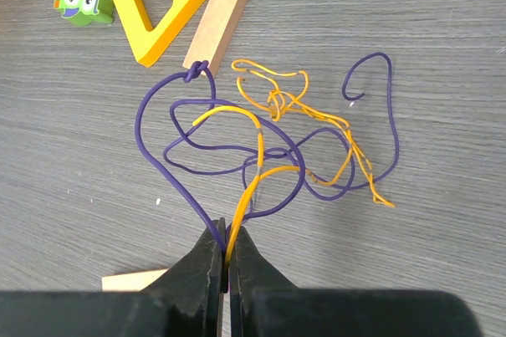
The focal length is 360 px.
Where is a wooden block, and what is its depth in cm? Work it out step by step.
Pixel: (198, 50)
Opposite edges: (201, 21), (232, 34)
Span in pixels = sqrt((232 - 201)^2 + (34 - 21)^2) = 34 px
True span: about 2.8 cm
Depth = focal length * true span / span in pixels = 360 * 2.8 / 34 = 29.6 cm
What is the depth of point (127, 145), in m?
0.332
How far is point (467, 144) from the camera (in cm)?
21.2
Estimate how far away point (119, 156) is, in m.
0.336
